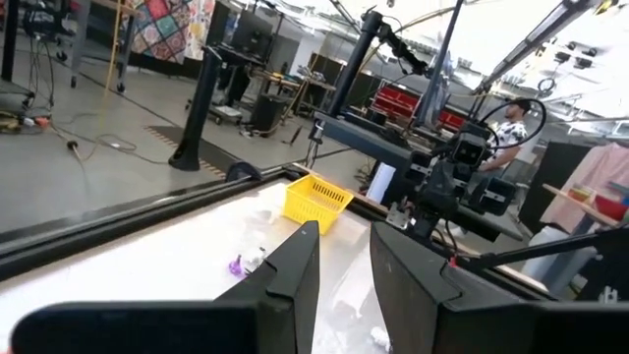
1. depth of pixel (390,176)
3.7 ft.
2. Say which is nearer to the lens: pixel (77,61) or pixel (364,331).
Pixel (364,331).
3. From where the camera stands, is pixel (34,216) or pixel (301,126) closer?
Pixel (34,216).
4. State how much farther from the camera pixel (130,67) is than pixel (169,160).
6.8 ft.
5. I need the actual distance from pixel (301,126) to pixel (169,160), not the on-screen one.
9.8 ft.
6. How far is pixel (34,216) away from pixel (130,67)?
13.1 ft.
